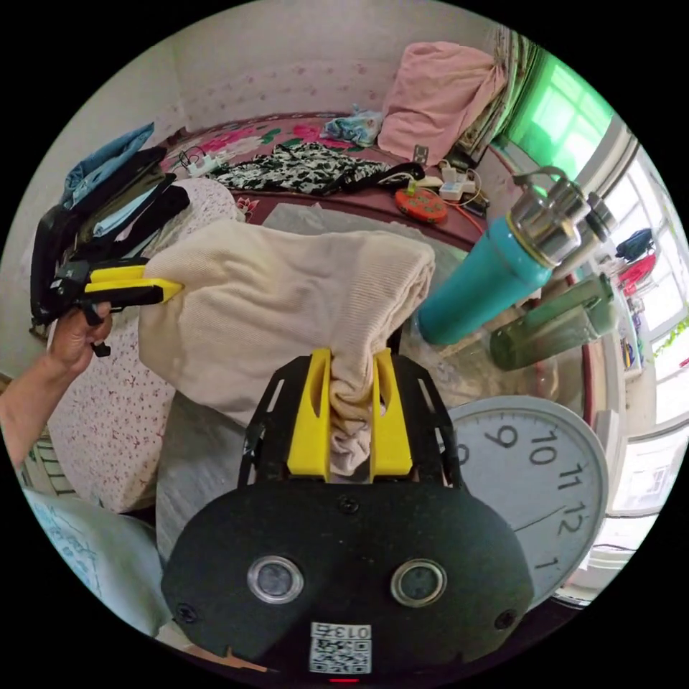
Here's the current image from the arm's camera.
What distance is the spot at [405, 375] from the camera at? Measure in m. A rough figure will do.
About 0.09 m.
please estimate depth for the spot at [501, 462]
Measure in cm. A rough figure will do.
About 16 cm.
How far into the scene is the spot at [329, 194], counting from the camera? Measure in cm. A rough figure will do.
About 53 cm.
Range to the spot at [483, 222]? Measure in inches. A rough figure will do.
About 22 in.
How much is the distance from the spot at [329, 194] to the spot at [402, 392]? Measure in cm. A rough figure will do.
About 68 cm.
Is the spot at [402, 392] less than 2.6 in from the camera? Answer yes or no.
No.
